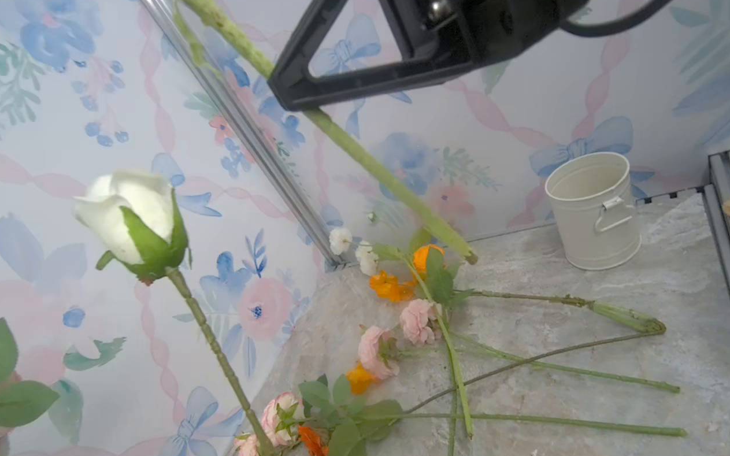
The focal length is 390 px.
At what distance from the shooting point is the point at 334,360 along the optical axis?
68.9cm

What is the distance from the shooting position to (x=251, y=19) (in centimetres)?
73.9

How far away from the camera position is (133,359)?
1.981 ft

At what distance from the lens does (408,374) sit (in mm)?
573

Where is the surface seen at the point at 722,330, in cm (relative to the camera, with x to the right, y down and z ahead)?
(36.8, 10.1, 40.7)

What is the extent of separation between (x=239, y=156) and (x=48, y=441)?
23.03 inches

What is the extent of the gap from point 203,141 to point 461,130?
0.50m

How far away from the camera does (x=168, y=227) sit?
218 millimetres

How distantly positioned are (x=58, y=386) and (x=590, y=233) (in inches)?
29.96

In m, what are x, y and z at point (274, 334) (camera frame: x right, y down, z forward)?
(-0.201, 0.223, 0.829)

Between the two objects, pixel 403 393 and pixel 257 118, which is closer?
pixel 403 393

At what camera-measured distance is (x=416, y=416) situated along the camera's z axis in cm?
48.5

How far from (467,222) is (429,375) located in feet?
1.18

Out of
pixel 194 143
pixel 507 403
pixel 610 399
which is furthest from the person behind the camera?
pixel 194 143

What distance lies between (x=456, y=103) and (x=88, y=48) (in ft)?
2.03

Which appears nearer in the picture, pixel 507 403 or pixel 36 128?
pixel 507 403

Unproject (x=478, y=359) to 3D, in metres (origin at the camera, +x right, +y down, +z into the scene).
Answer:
(0.158, 0.174, 0.530)

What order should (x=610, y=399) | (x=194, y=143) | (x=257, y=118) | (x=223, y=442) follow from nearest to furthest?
(x=610, y=399) → (x=223, y=442) → (x=194, y=143) → (x=257, y=118)

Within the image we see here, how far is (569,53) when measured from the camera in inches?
23.23

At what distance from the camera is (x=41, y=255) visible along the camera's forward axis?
547 millimetres

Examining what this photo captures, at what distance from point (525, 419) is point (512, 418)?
0.01 meters

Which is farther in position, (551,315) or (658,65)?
(658,65)

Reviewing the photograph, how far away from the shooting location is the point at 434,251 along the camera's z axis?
2.275 ft
